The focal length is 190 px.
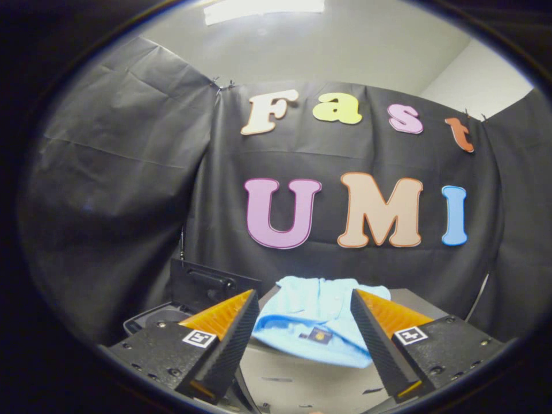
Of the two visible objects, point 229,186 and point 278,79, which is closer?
point 229,186

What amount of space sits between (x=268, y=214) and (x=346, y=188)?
12.42 inches

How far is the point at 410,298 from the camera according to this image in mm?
304

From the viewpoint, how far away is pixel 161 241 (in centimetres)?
67.1

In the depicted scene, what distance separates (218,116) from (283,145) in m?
0.44

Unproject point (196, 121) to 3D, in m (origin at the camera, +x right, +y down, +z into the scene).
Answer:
(-0.411, -0.482, 0.786)

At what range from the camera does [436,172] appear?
0.53 meters

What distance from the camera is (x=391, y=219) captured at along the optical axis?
56.1 centimetres

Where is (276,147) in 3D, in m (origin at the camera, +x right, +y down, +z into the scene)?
(-0.004, -0.286, 0.757)

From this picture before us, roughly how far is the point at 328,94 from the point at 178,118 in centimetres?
71.7

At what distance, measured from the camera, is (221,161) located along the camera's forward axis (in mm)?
827

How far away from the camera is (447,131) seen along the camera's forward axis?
523mm

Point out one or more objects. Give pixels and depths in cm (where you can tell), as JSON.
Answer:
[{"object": "folded light blue garment", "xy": [310, 322], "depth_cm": 21.3}, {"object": "thin cable", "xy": [479, 299]}, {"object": "grey table", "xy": [304, 385]}, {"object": "small dark washing machine", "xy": [167, 319]}]

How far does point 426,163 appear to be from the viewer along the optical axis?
1.798 ft

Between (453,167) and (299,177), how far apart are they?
667mm

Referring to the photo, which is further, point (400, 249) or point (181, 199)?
point (181, 199)

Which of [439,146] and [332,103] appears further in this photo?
[332,103]

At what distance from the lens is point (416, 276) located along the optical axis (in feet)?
1.64
